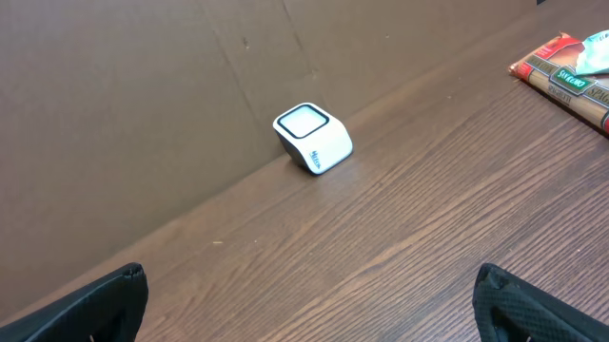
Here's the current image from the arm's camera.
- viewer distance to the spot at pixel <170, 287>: 16.6 in
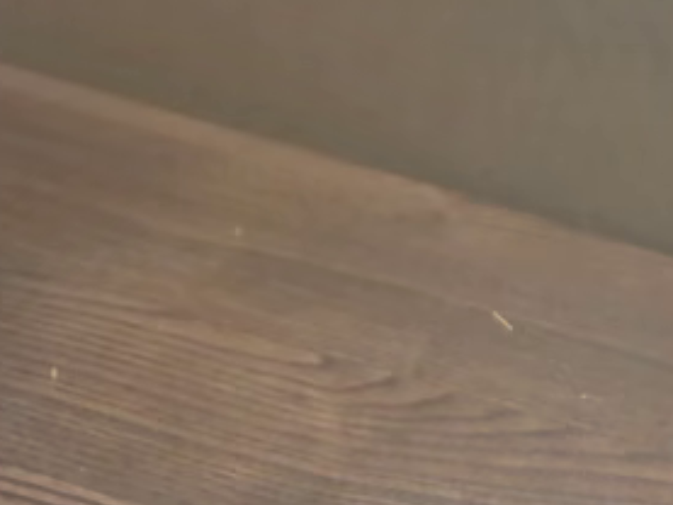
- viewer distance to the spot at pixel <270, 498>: 12.6 in
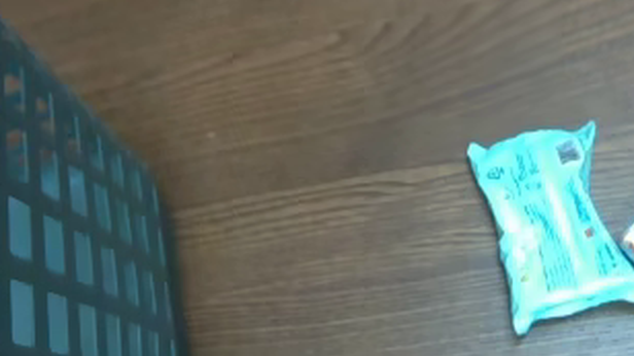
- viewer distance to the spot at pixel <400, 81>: 19.0 in
